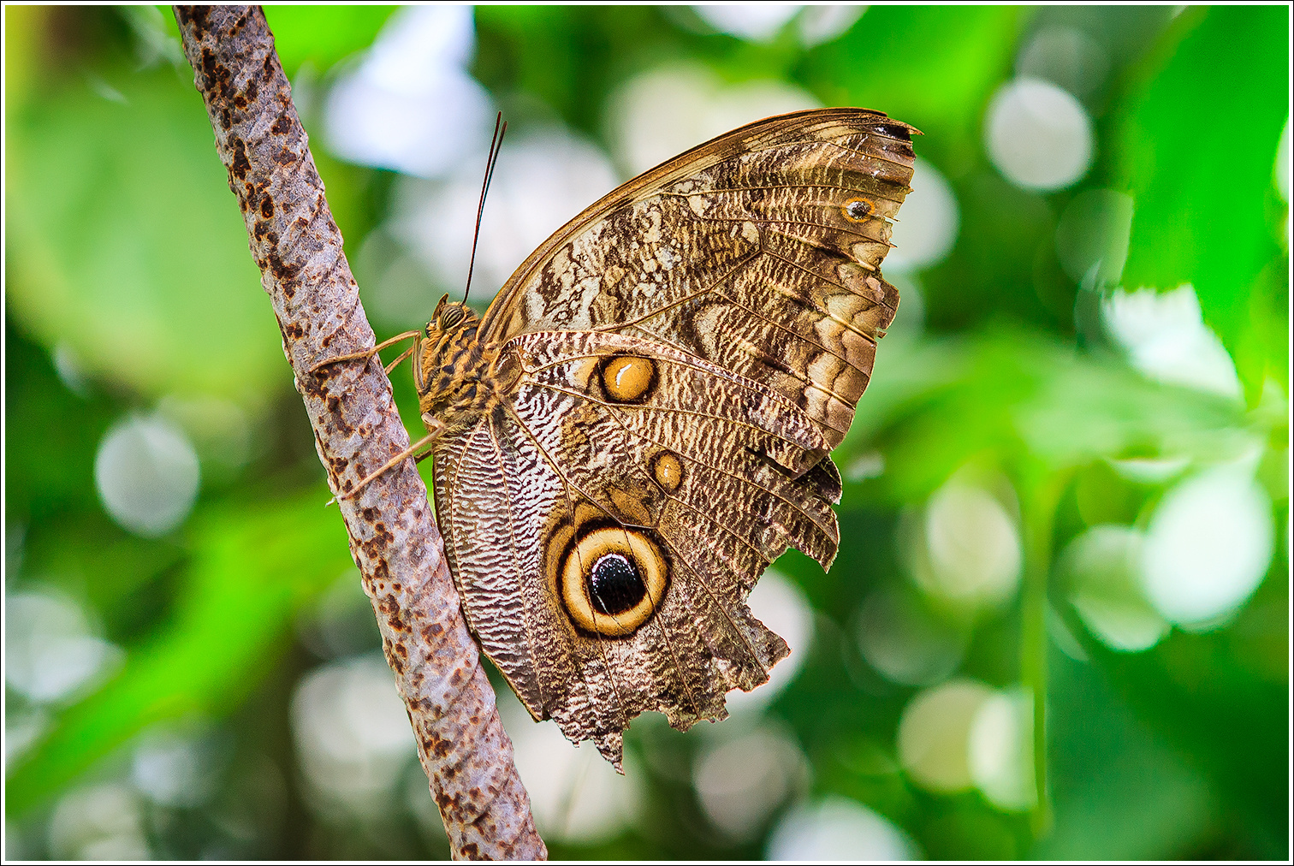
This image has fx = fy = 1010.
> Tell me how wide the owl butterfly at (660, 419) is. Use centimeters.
About 5.9 cm.
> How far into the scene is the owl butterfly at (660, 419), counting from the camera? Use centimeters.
About 13.6 cm.
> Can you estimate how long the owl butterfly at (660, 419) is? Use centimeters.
About 9.0 cm.
